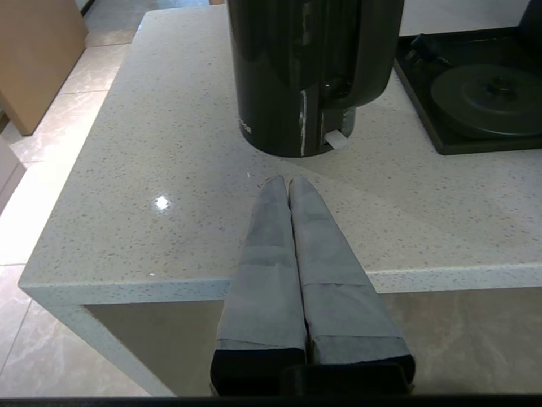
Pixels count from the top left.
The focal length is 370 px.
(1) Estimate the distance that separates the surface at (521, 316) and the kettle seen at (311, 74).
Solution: 1135 mm
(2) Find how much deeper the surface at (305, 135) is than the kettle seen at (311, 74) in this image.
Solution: 57 mm
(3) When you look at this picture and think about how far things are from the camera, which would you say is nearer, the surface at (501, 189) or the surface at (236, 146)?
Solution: the surface at (501, 189)
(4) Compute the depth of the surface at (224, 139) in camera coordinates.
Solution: 438 mm
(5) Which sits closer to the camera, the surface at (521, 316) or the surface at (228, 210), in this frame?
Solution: the surface at (228, 210)
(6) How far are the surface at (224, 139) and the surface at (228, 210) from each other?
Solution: 110 mm
